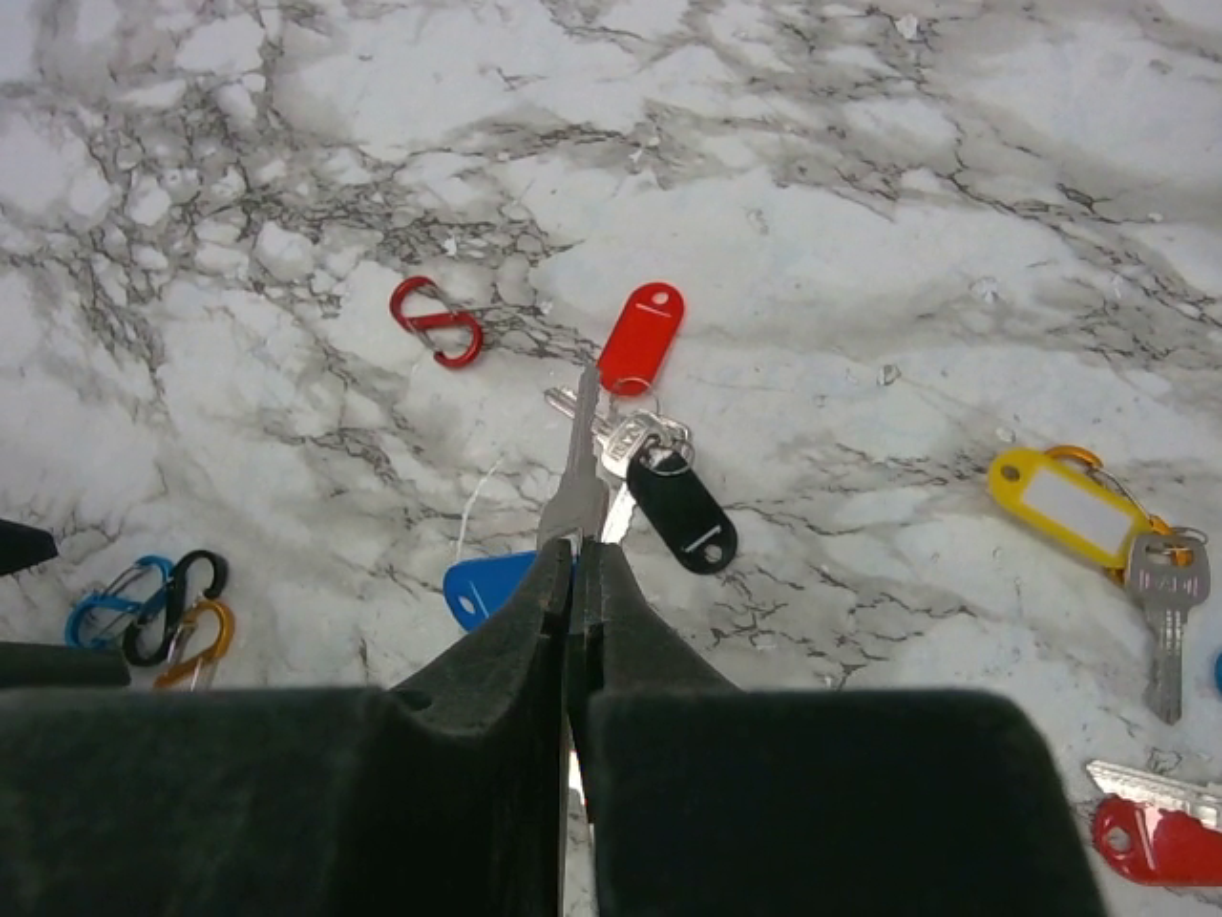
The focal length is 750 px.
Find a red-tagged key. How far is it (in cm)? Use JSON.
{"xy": [652, 316], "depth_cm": 28.2}
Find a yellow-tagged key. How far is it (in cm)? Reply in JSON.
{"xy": [1054, 497], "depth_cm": 22.3}
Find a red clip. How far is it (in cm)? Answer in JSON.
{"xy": [447, 319], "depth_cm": 29.9}
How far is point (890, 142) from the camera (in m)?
0.284
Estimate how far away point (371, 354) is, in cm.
31.1
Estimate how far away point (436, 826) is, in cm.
4.2
